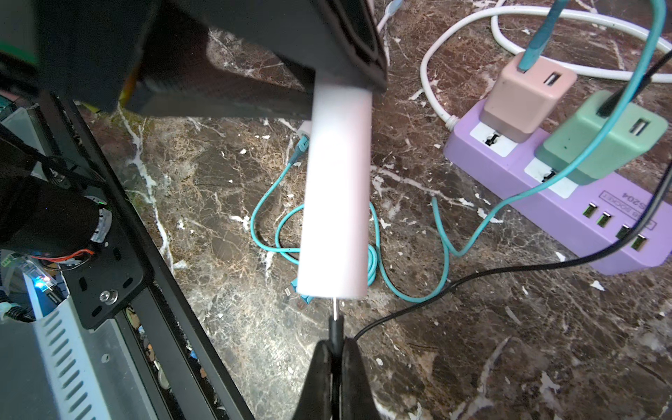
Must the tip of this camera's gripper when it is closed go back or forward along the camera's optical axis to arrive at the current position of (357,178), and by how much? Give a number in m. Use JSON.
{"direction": "back", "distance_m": 0.018}

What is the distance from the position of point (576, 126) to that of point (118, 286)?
0.388 metres

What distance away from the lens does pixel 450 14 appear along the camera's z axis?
28.9 cm

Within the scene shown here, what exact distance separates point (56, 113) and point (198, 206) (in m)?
0.294

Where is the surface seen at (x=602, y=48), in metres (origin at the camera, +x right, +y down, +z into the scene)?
(0.278, -0.162, 0.242)

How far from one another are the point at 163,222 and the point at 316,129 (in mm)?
249

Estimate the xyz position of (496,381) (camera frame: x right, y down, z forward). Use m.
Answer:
(0.117, 0.110, 0.167)

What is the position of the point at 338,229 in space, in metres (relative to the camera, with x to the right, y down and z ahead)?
(0.002, 0.004, 0.074)

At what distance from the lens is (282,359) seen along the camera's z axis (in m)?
0.192

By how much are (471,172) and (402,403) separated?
186 mm

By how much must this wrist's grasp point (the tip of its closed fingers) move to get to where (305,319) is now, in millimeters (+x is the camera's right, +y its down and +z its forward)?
(-24, 31, 104)

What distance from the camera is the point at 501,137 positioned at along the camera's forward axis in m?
0.194

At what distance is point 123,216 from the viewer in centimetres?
26.3

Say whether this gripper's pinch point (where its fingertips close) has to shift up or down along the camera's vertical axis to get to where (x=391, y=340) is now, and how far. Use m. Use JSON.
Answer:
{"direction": "down", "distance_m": 0.040}

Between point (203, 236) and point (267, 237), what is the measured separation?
0.070m

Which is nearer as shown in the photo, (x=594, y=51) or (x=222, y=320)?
(x=222, y=320)

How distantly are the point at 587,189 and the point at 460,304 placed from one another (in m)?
0.120

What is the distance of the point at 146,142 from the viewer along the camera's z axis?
0.296 m

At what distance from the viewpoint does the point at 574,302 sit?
0.577 ft

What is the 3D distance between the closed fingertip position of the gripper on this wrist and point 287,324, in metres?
0.118

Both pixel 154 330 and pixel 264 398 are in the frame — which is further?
pixel 154 330

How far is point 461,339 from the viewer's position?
0.179 meters

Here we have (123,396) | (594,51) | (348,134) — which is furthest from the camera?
(594,51)

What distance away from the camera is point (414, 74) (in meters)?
0.268

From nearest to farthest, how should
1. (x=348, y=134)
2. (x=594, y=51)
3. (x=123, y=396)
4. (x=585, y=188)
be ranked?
(x=348, y=134)
(x=585, y=188)
(x=123, y=396)
(x=594, y=51)

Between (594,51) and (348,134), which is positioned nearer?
(348,134)

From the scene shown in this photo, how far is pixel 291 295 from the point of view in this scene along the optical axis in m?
0.208
